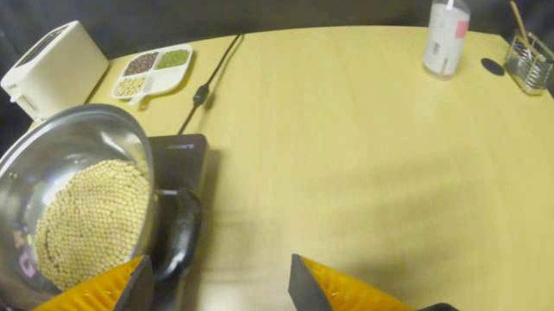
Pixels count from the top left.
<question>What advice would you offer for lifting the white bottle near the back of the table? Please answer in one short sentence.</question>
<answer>Grasp it gently around its sides and keep it upright.</answer>
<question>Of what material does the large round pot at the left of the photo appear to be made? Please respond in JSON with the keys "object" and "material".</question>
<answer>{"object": "large round pot", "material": "metal"}</answer>
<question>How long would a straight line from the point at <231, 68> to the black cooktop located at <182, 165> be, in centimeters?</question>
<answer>25.7</answer>
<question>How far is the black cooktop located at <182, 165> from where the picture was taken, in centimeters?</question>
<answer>28.5</answer>
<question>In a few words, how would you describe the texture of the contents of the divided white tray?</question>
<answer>Grainy, like small beans</answer>
